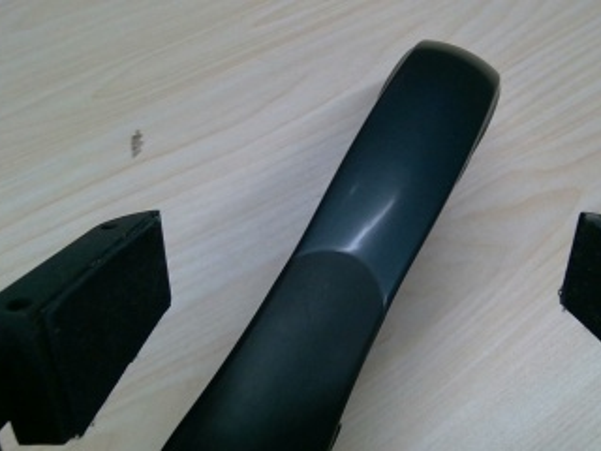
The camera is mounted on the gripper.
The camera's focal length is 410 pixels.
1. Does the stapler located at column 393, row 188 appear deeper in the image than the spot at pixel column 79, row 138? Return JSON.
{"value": false}
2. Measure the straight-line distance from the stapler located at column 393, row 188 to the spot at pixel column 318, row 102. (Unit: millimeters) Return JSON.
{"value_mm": 131}
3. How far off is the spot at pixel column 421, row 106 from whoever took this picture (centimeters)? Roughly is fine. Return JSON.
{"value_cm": 13}
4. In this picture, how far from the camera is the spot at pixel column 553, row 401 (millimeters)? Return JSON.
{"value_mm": 171}
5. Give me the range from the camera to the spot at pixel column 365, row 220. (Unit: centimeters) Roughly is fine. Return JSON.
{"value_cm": 11}
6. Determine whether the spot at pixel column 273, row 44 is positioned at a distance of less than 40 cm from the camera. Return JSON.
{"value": true}
